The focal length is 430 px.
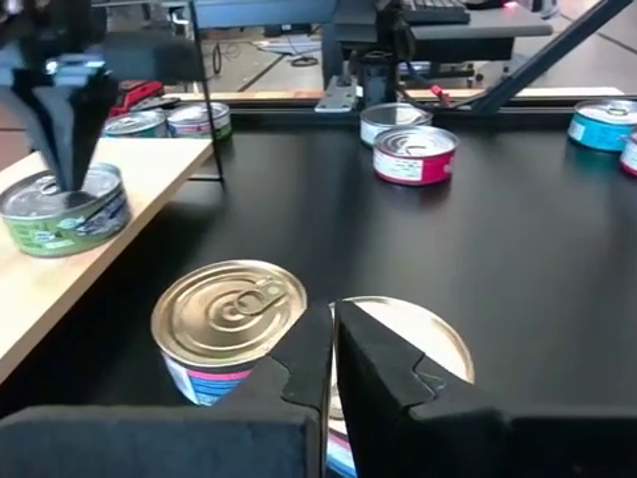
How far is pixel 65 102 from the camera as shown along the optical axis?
0.261m

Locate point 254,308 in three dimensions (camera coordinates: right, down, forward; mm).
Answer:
(-37, 40, 244)

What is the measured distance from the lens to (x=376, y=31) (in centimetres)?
51.9

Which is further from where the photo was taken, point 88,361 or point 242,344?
point 88,361

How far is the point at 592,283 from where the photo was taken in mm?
318

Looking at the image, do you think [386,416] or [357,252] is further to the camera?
[357,252]

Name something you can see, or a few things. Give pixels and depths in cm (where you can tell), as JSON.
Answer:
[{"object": "silver-lidded tin", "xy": [429, 348]}, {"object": "green-labelled tin", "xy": [64, 210], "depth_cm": 28.1}, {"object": "gold-lidded tin", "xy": [230, 329], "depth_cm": 23.0}]

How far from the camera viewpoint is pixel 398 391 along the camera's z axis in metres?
0.063

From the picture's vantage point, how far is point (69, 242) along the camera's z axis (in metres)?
0.290

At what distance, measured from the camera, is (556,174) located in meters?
0.455

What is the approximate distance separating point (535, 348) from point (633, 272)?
0.390 ft

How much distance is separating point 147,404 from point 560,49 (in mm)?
575

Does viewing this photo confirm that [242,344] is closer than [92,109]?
Yes

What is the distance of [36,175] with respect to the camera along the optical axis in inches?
12.67

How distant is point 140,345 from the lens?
285 mm

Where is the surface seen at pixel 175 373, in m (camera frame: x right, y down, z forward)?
(-0.078, 0.074, 0.229)

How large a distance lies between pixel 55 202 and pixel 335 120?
40.8 centimetres

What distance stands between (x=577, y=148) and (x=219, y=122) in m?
0.444
